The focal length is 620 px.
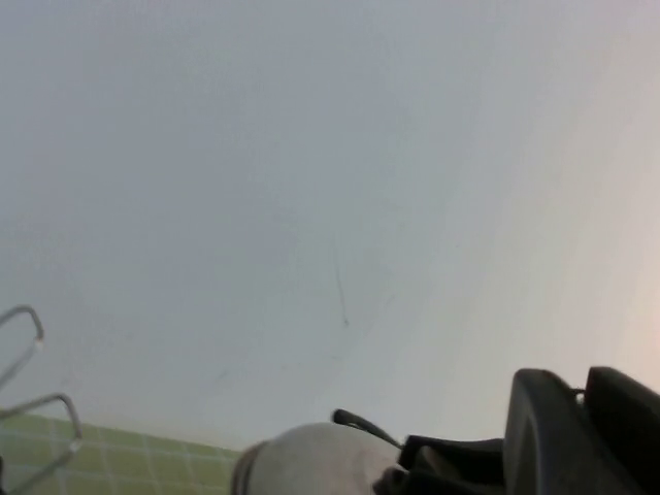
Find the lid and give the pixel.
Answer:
[310,463]

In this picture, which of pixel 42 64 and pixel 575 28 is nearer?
pixel 42 64

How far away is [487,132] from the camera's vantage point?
0.640 metres

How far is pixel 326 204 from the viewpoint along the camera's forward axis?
0.613 m

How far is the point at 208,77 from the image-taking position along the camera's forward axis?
51.7cm

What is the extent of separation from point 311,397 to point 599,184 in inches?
16.52

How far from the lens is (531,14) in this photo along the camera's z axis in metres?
0.594

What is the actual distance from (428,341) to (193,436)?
295 mm

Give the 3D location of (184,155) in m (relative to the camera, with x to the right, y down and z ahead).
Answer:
(-0.122, -0.086, 0.536)

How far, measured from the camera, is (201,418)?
680 millimetres

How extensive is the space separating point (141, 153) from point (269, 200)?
0.413ft

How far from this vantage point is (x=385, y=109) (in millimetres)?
587

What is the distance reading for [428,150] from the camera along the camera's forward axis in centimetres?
62.6

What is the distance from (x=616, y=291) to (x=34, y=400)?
0.715 metres

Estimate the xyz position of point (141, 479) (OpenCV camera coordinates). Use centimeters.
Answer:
(-17.8, 21.6, 60.6)

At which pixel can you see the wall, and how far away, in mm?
[310, 206], 608 mm

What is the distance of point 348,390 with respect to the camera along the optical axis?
29.57 inches

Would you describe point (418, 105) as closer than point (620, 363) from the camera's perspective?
Yes

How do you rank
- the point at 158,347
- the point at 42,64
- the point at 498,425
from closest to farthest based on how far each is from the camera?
the point at 42,64, the point at 158,347, the point at 498,425
